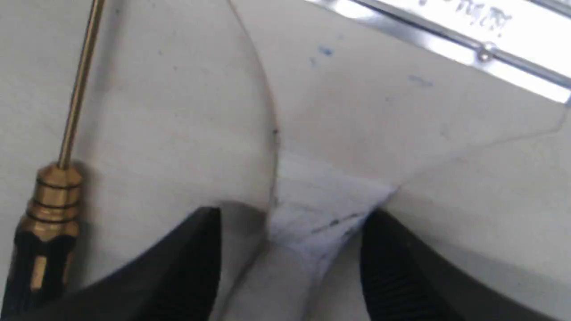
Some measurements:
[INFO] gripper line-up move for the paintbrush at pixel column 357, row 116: right: 1.7 centimeters; up: 3.8 centimeters
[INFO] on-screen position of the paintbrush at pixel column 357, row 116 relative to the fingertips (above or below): above
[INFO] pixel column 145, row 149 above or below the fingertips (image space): above
